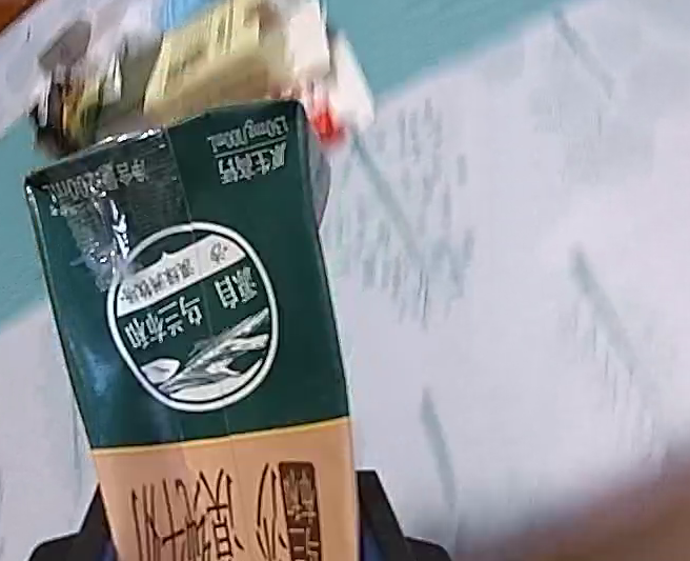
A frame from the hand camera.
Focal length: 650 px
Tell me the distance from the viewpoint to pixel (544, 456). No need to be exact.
~230 millimetres.
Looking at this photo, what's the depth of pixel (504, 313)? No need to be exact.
~261 millimetres.
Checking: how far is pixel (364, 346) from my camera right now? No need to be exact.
~283 millimetres.
